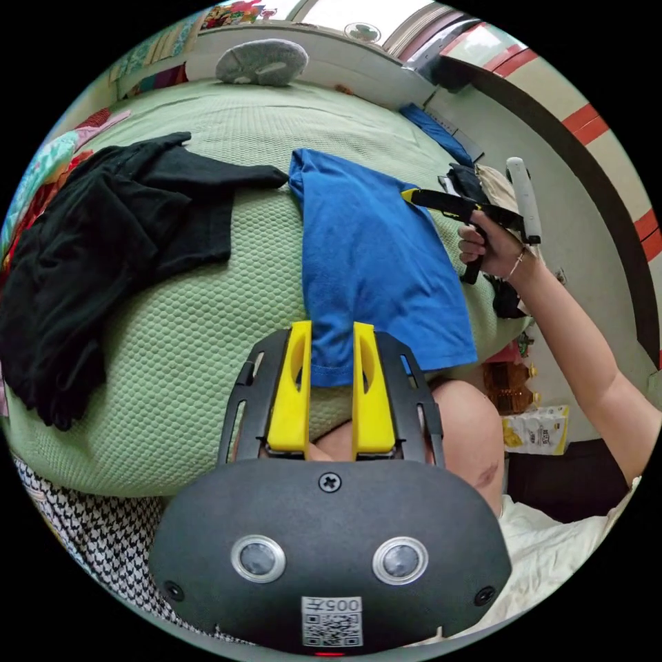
**Report the depth value at point (x=365, y=433). Report lengths in millimetres.**
67 mm.

**distance from camera to point (x=334, y=329) in millimetres?**
197 mm.

**So how far away from us is point (x=225, y=327) in this picture in millimetres?**
178 mm.

**Which is the far one, point (x=381, y=422) or point (x=206, y=335)?**
Point (x=206, y=335).

**what depth is point (x=229, y=312) at
Report lengths in millimetres.**
181 mm.

**Kindly provide the distance between point (x=225, y=327) and point (x=381, y=422). Report lengths in millimetres.**
173 mm.

**Give me the direct distance from point (x=229, y=312) to point (x=359, y=296). Report lengths in millimetres.**
143 mm.

